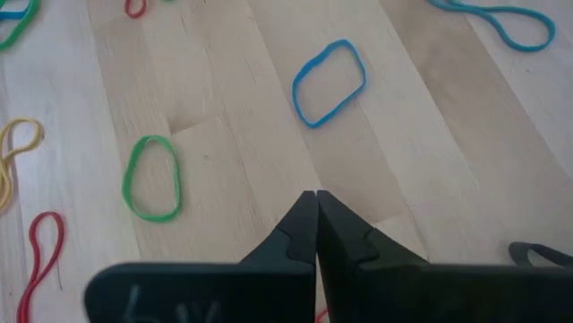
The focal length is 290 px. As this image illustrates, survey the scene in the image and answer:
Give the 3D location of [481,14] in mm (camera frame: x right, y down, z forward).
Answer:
(140, -104, 205)

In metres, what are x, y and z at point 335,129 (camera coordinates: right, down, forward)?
(0.036, -0.023, 0.206)

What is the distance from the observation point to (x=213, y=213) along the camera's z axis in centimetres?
20.7

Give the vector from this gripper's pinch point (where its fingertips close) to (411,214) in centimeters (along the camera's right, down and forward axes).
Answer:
(7.0, 1.5, 7.6)

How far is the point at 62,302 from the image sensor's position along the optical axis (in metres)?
0.212

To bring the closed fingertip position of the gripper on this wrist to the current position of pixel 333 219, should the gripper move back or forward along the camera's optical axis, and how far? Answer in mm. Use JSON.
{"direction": "back", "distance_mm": 29}

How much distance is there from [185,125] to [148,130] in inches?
1.27

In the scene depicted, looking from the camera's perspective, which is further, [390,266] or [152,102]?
[152,102]

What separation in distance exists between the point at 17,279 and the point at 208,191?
165 millimetres

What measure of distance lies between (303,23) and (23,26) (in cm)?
26.8

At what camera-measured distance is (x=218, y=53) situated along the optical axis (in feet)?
0.770

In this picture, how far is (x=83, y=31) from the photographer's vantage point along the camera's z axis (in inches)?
10.38

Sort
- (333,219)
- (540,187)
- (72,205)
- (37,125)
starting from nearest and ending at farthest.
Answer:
(333,219)
(540,187)
(72,205)
(37,125)

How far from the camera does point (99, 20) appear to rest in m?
0.264

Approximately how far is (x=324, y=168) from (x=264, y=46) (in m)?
0.108

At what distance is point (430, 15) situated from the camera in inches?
8.34

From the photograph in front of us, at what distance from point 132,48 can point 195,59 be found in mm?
62

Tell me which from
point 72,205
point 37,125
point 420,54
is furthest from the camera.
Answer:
point 37,125

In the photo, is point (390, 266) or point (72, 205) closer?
point (390, 266)

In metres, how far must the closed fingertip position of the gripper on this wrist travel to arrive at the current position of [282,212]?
0.093

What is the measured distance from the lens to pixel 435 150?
191 millimetres

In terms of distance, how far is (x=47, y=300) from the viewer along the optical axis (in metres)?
0.214

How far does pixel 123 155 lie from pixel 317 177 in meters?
0.154

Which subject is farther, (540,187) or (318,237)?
(540,187)

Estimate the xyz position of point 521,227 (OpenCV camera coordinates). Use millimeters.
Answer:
(143, 39, 174)

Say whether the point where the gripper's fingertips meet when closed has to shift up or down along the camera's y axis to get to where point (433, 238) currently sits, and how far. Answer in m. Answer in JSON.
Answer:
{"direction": "down", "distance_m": 0.029}

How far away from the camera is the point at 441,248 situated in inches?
7.03
